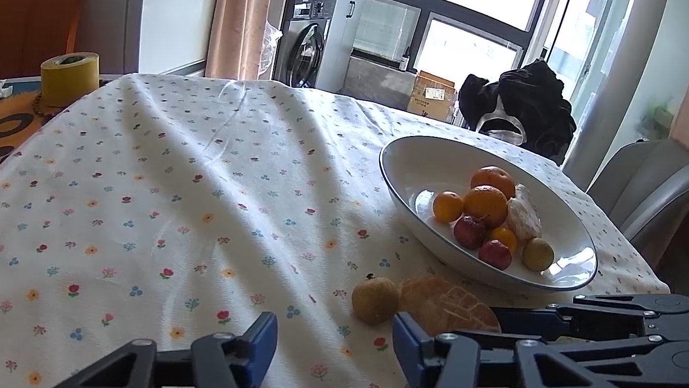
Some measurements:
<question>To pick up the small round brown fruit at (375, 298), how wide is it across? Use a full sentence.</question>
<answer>The span of the small round brown fruit at (375, 298) from edge to edge is 2.6 centimeters.</answer>
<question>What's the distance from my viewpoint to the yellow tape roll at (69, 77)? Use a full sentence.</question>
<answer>Seen from the camera, the yellow tape roll at (69, 77) lies at a depth of 32.0 centimeters.</answer>
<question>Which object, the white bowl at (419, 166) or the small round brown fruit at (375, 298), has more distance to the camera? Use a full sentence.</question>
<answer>Of the white bowl at (419, 166) and the small round brown fruit at (375, 298), the camera is farther from the white bowl.</answer>
